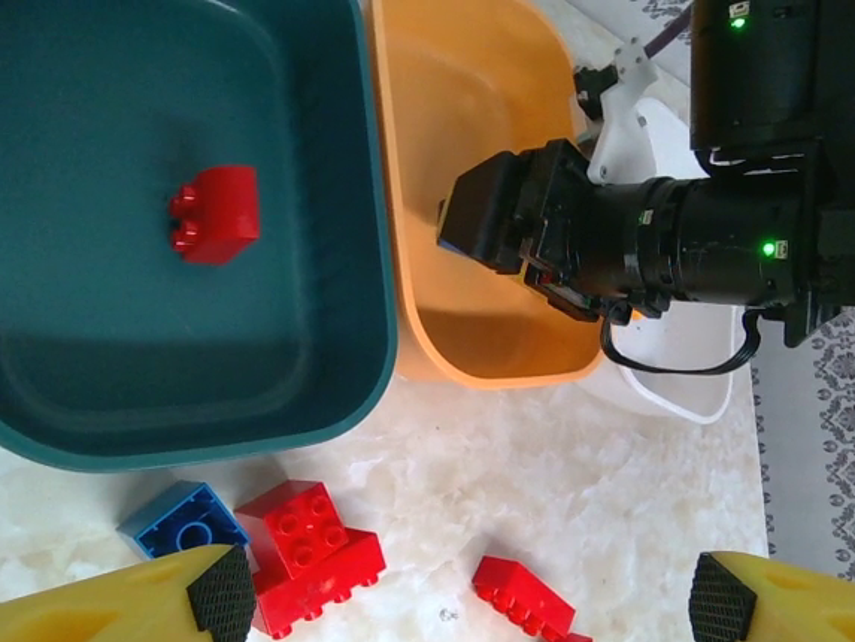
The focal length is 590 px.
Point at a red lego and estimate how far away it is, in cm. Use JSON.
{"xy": [214, 209], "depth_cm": 24.8}
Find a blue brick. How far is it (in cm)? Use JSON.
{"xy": [187, 515], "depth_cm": 23.2}
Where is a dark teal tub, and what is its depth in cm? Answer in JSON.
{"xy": [143, 359], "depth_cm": 26.0}
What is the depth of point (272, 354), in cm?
29.6
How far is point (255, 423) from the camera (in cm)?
27.6
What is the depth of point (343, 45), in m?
0.290
